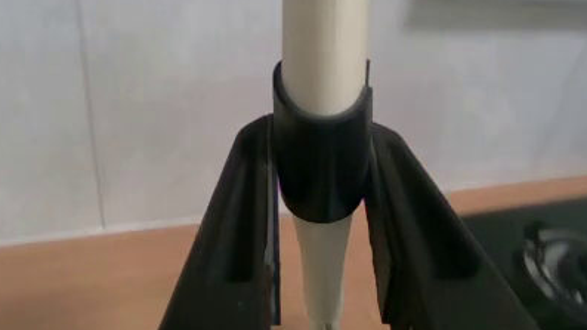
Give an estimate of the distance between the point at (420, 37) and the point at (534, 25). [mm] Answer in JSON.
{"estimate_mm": 222}
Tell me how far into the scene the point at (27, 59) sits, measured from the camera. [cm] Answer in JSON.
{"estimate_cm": 53.7}
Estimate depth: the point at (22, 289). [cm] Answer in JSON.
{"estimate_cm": 55.7}
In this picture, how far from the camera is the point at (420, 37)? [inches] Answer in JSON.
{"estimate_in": 28.2}
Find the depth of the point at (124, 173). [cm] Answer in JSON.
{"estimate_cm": 66.4}
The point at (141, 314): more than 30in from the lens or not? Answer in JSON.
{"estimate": false}
